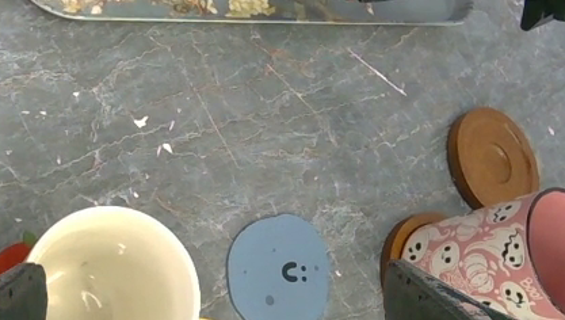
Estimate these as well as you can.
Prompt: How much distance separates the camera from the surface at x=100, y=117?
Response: Roughly 15 in

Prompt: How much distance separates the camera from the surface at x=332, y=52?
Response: Roughly 20 in

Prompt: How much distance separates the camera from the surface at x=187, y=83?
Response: Roughly 17 in

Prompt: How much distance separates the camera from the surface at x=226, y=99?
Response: Roughly 17 in

